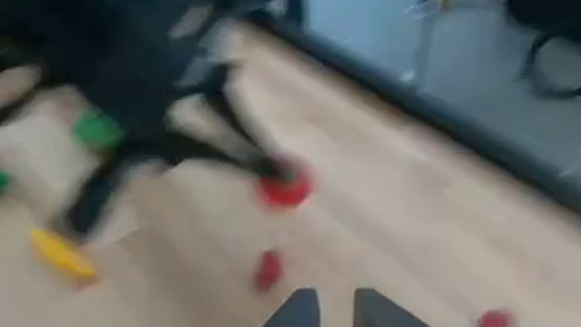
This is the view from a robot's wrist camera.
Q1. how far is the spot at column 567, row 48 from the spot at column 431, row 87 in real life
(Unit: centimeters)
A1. ~66.3 centimeters

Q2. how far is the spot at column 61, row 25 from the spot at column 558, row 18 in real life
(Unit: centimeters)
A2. ~240.6 centimeters

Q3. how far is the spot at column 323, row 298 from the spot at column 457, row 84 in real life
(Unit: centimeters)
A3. ~189.5 centimeters

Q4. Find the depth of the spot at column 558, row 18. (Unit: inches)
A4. ~88.9 inches

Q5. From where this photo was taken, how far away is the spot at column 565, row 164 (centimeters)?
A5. ~172.7 centimeters

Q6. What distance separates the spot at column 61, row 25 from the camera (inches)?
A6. ~10.2 inches

